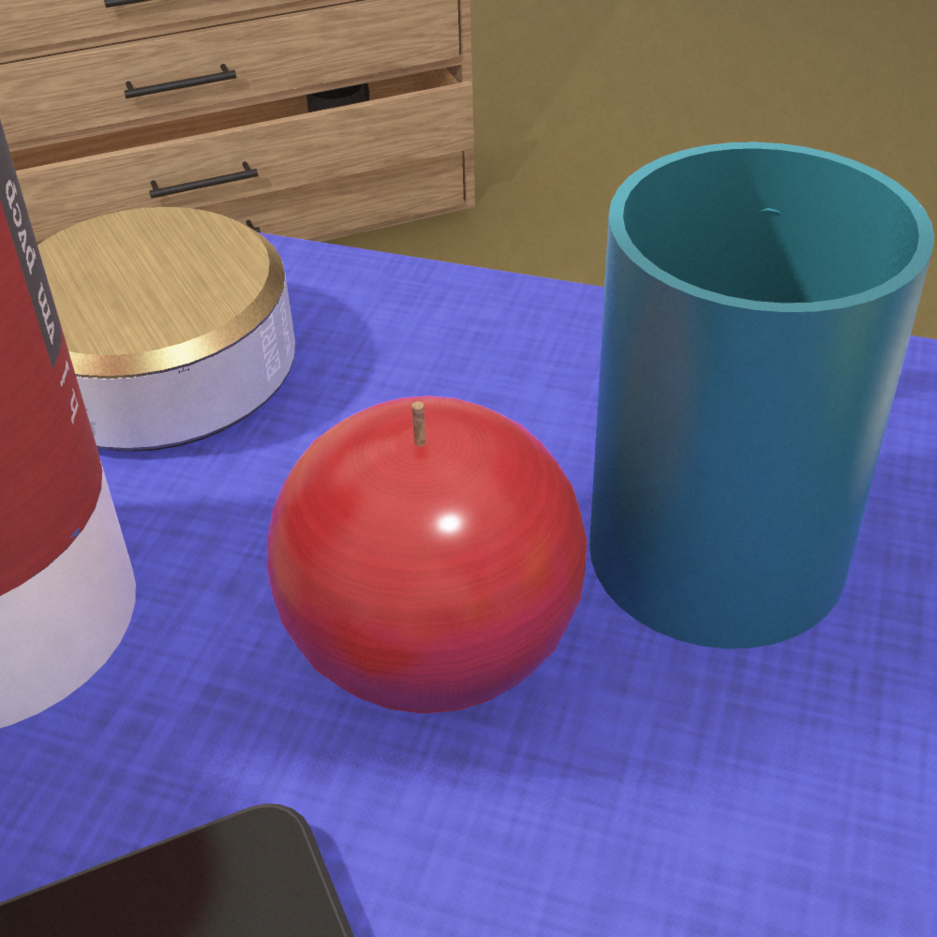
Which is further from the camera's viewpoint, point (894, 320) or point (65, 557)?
point (65, 557)

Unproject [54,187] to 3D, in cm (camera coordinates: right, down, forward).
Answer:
(-55.5, -37.6, 170.1)

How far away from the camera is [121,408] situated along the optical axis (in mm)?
352

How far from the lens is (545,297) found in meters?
0.420

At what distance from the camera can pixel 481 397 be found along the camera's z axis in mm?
382

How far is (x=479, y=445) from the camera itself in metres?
0.268

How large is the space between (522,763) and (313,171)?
1637 millimetres

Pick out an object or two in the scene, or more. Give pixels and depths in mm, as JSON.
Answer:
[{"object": "can", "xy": [170, 322], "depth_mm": 355}]

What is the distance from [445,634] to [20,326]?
0.104 m

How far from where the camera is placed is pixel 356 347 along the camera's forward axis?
1.321ft

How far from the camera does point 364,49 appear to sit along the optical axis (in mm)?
1794

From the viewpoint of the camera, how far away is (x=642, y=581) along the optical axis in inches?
12.06

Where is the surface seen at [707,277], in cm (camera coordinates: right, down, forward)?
(5.9, -4.7, 31.2)

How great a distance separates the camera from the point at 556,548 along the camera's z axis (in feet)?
0.876

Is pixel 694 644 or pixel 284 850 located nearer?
pixel 284 850

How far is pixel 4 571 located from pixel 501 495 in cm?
10.8

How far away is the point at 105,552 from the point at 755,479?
0.497 ft
